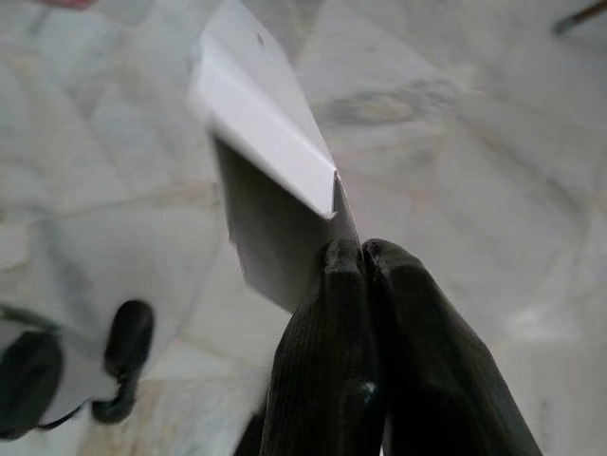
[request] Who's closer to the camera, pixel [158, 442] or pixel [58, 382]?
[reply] pixel [58, 382]
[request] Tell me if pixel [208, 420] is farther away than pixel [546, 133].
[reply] no
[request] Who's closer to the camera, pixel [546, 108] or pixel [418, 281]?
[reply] pixel [418, 281]
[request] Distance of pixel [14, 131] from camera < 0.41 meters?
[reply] no
